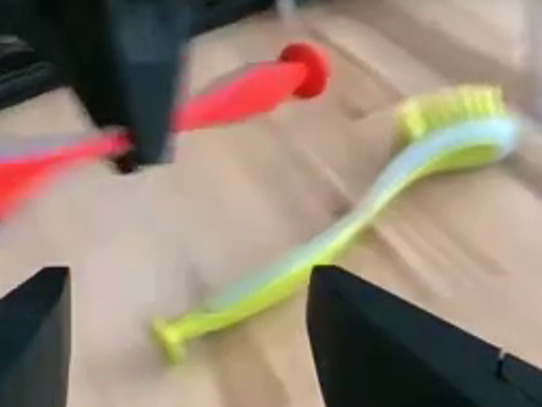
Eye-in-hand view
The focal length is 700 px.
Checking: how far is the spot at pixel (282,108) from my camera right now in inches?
About 20.3 inches from the camera.

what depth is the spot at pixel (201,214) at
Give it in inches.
It's about 17.4 inches away.

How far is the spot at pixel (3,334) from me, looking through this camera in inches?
It's roughly 3.0 inches from the lens.

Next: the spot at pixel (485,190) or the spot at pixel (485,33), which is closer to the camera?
Closer: the spot at pixel (485,190)

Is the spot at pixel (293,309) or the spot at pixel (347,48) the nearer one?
Looks like the spot at pixel (293,309).

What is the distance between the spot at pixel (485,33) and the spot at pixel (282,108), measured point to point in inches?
About 6.5 inches, straight-line.

